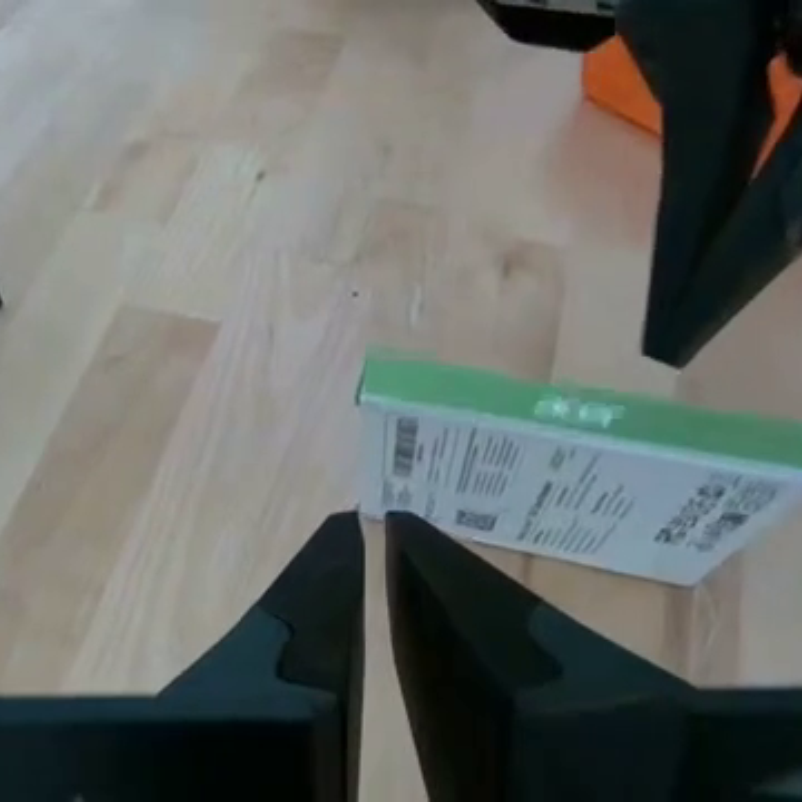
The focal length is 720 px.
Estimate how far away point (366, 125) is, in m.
0.366
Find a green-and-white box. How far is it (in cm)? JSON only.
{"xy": [587, 473], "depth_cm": 19.6}
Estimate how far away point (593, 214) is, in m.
0.326
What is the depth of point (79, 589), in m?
0.252
